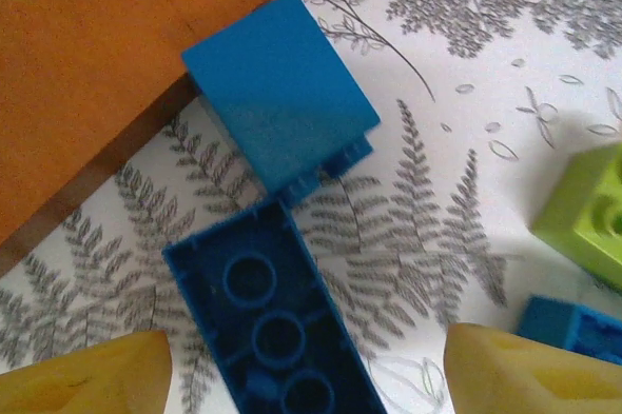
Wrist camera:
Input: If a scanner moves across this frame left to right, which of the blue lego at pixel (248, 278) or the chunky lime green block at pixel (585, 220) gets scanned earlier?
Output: the blue lego
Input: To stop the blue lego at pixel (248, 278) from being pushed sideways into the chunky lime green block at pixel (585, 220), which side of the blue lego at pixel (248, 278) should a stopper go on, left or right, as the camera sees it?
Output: right
